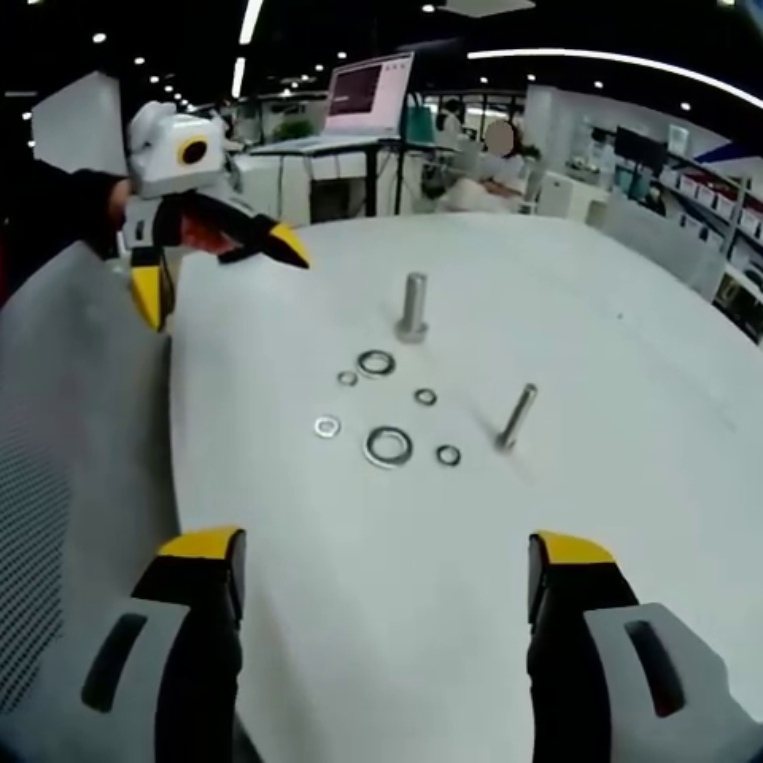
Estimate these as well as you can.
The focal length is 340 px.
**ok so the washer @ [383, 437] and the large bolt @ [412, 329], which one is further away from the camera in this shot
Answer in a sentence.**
Seen from the camera, of the washer @ [383, 437] and the large bolt @ [412, 329] the further one is the large bolt.

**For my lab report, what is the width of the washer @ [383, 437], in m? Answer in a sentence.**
The washer @ [383, 437] is roughly 0.034 metres across.

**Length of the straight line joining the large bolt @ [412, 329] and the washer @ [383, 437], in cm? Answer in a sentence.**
The Euclidean distance from the large bolt @ [412, 329] to the washer @ [383, 437] measures 12.5 centimetres.

